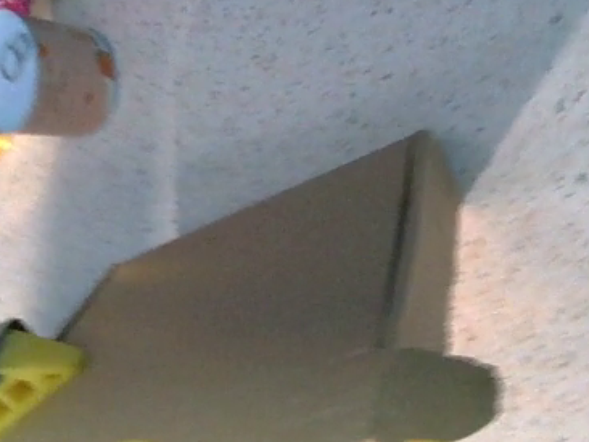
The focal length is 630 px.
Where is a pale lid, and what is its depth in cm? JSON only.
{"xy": [2, 57], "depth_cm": 38.3}
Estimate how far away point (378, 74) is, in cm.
31.1
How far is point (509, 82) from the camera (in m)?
0.276
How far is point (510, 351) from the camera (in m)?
0.285
